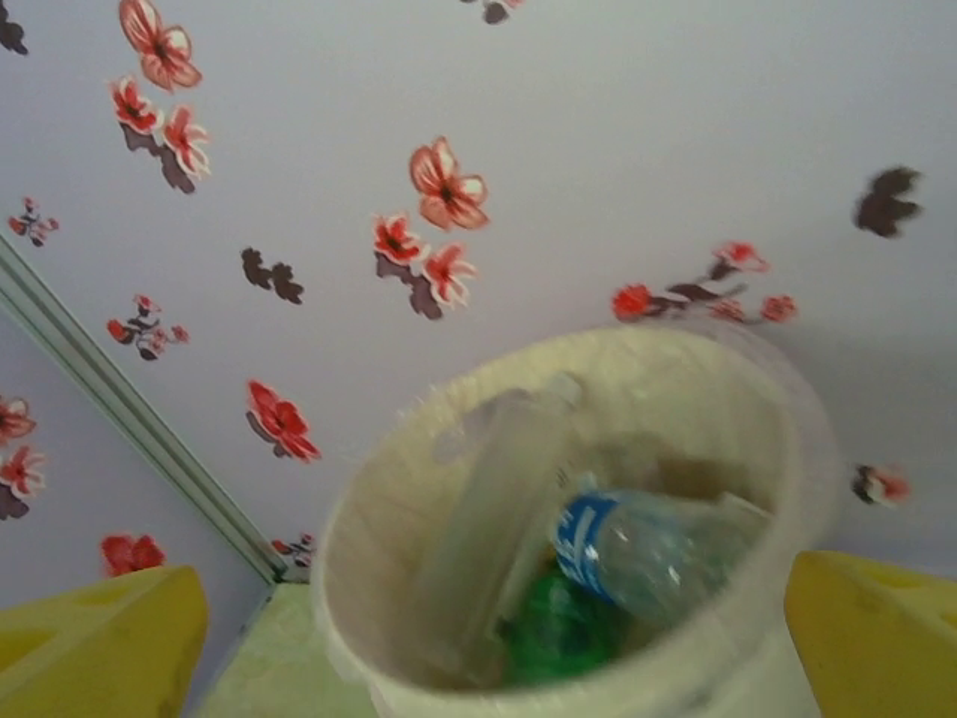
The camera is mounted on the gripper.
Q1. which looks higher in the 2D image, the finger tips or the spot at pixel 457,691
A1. In the 2D image, the finger tips appear higher than the spot at pixel 457,691.

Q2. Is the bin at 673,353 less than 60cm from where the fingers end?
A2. yep

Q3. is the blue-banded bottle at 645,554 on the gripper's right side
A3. yep

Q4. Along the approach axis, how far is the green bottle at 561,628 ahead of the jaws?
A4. 17.1cm along the approach axis.

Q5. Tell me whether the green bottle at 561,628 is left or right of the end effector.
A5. Right, as far as I can tell.

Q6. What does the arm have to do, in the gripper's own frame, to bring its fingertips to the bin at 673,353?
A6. Shift 12.0cm right, 8.0cm down and 27.0cm forward.

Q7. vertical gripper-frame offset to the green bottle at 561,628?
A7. Nudge it 21.1cm down.

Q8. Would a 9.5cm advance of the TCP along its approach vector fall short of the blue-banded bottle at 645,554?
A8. yep

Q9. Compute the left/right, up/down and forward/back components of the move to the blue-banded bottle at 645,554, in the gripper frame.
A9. Move 7.9cm right, 13.7cm down and 15.3cm forward.

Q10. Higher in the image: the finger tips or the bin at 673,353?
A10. In the image, the bin at 673,353 appears higher than the finger tips.

